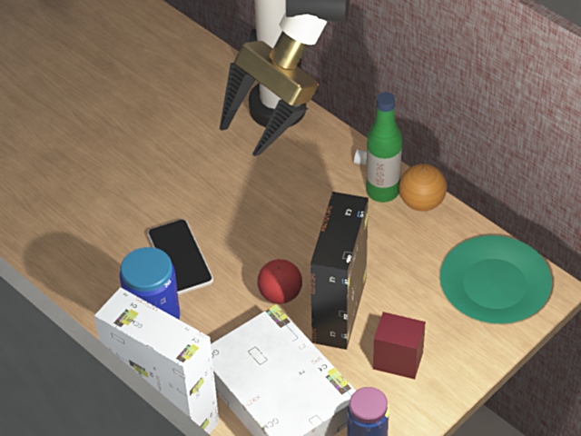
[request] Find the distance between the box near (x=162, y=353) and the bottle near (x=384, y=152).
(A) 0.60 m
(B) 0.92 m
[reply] (A) 0.60 m
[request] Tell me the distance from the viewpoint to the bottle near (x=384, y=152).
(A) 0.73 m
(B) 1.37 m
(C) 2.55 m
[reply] (C) 2.55 m
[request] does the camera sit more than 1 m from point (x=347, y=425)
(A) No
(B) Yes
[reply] (B) Yes
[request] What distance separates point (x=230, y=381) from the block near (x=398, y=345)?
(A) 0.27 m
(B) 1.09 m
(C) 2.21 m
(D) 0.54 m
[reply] (A) 0.27 m
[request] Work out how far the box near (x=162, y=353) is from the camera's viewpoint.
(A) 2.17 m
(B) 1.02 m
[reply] (A) 2.17 m
